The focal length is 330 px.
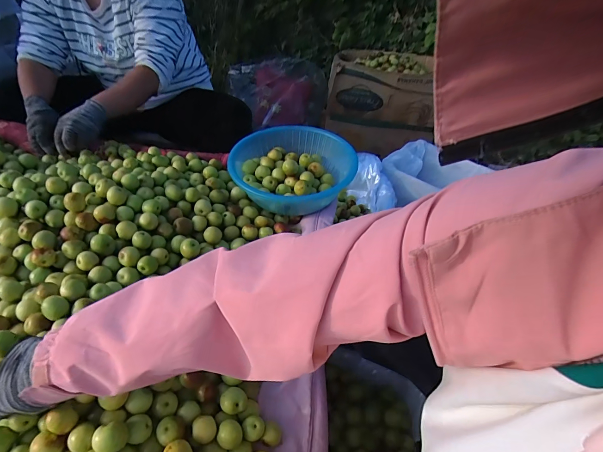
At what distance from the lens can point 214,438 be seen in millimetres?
392

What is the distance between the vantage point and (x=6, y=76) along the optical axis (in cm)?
100.7

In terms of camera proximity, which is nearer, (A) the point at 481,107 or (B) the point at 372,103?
(A) the point at 481,107

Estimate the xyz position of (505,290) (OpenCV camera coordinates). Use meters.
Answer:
(0.094, 0.031, 0.161)

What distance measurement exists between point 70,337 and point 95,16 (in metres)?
1.032

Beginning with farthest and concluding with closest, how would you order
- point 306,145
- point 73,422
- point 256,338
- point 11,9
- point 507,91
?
point 11,9 → point 306,145 → point 73,422 → point 256,338 → point 507,91

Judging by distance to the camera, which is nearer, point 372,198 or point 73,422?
point 73,422

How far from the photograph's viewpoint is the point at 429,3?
6.984 ft

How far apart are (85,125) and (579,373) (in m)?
0.980

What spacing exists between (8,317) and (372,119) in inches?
61.59

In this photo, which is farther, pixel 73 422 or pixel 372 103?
pixel 372 103

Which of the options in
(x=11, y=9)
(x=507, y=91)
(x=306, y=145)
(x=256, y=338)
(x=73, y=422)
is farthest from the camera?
(x=11, y=9)

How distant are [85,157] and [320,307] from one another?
0.808 metres

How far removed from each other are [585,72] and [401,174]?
1251mm

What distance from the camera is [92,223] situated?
21.75 inches

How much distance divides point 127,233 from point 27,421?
30.0 centimetres

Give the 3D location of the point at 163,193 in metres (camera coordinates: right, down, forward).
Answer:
(-0.289, -0.066, 0.672)

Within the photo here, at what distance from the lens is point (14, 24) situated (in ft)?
3.315

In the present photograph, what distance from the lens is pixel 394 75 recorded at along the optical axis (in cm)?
151.8

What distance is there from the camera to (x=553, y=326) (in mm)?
157

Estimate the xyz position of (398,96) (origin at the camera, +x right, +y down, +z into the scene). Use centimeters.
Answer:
(41.8, -56.7, 154.3)

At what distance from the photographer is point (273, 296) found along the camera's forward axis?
24.9 centimetres

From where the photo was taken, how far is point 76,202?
1.836ft
